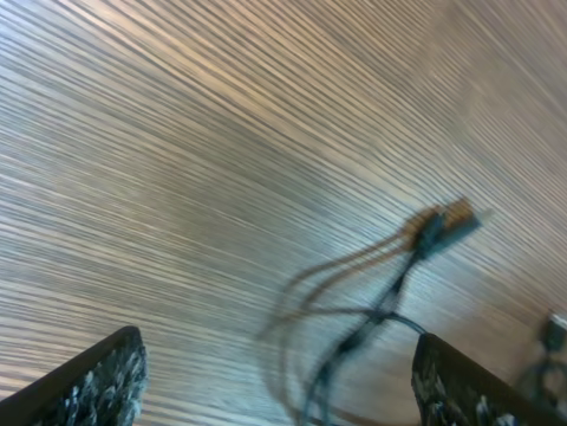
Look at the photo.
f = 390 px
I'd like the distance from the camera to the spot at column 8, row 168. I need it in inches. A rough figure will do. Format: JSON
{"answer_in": 5}
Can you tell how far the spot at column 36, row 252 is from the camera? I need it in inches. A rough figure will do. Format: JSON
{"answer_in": 5}
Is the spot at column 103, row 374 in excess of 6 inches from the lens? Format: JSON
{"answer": false}
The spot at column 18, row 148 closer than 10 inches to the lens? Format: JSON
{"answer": true}
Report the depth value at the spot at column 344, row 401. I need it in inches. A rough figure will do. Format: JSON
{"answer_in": 8}
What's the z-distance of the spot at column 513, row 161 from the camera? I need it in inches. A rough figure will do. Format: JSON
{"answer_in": 9}
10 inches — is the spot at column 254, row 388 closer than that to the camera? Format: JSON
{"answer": true}
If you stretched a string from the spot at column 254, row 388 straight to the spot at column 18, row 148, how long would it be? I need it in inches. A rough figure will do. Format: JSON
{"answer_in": 6}
